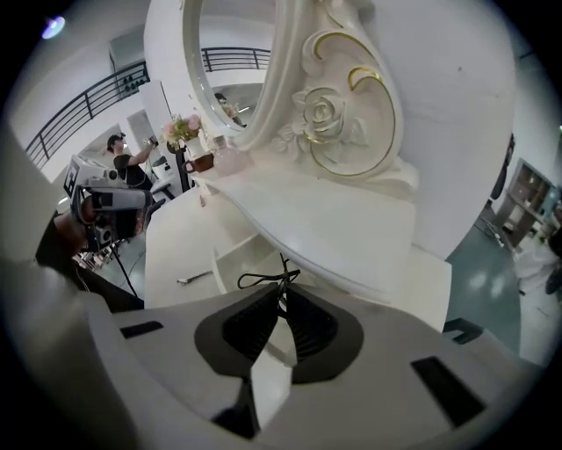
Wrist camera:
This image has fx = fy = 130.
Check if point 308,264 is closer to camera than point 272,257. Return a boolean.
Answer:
true
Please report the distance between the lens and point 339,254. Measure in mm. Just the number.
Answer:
107
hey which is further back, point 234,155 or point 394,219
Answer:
point 234,155
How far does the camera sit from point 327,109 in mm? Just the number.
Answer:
121
